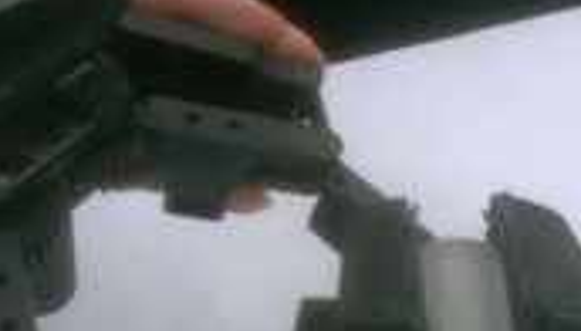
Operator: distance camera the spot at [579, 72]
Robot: ~47.5 cm.
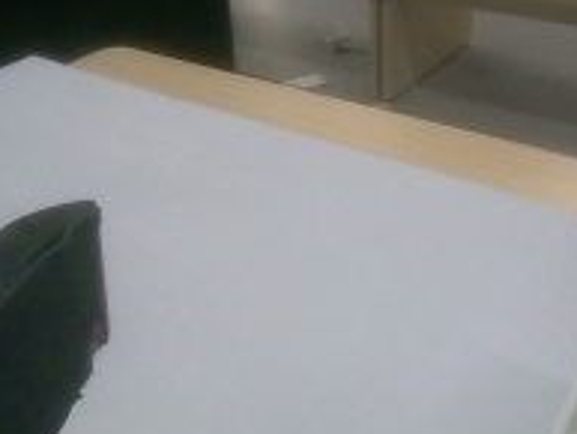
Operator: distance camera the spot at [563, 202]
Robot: ~41.9 cm.
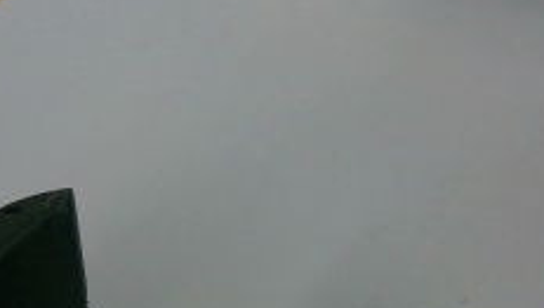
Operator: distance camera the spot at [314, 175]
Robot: ~24.2 cm.
